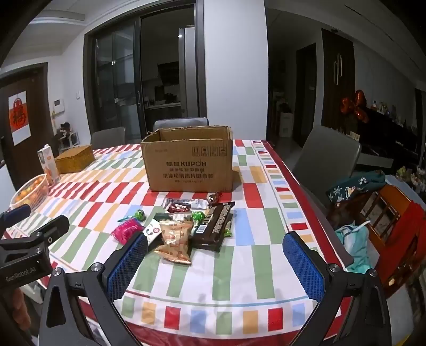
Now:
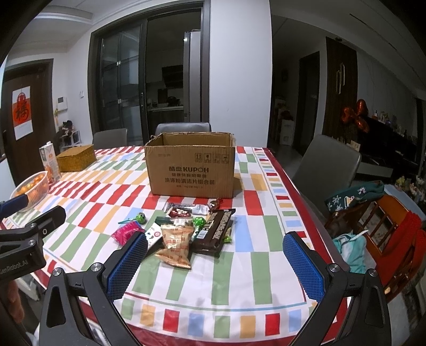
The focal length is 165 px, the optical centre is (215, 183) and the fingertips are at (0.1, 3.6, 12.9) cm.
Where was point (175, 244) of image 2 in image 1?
[174, 239]
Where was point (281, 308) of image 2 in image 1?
[284, 302]
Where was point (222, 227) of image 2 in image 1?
[221, 221]
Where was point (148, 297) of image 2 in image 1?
[149, 294]
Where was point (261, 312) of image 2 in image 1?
[264, 307]
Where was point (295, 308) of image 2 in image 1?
[299, 302]
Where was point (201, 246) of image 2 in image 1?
[201, 240]
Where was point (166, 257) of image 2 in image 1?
[165, 253]
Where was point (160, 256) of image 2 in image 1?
[160, 253]
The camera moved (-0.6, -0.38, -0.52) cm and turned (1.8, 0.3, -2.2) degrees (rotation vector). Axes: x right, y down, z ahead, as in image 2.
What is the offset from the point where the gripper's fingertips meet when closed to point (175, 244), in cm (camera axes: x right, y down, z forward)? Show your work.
Match in image 1: (174, 239)
Lens distortion: small
Without the rotation = (174, 239) rotated by (-1.8, -0.3, 2.2) degrees = (170, 243)
Shift in x = 170 - 175 = -5 px, too small to triangulate
Estimated depth ≈ 26.7 cm
Right of the camera ≈ -6.9 cm
Down from the camera ≈ 10.6 cm
From the fingertips = (right, down, depth) - fingertips = (-6.9, 10.6, 26.7) - (0.1, 3.6, 12.9) = (-7.0, 7.0, 13.8) cm
If I closed now, would that point be between the fingertips? no
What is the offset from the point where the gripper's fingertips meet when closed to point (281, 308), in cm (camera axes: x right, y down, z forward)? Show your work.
Match in image 1: (284, 302)
Lens distortion: too large to triangulate
Estimated depth ≈ 18.7 cm
Right of the camera ≈ 10.4 cm
Down from the camera ≈ 19.7 cm
From the fingertips = (right, down, depth) - fingertips = (10.4, 19.7, 18.7) - (0.1, 3.6, 12.9) = (10.3, 16.1, 5.8) cm
If I closed now, would that point be between the fingertips? no
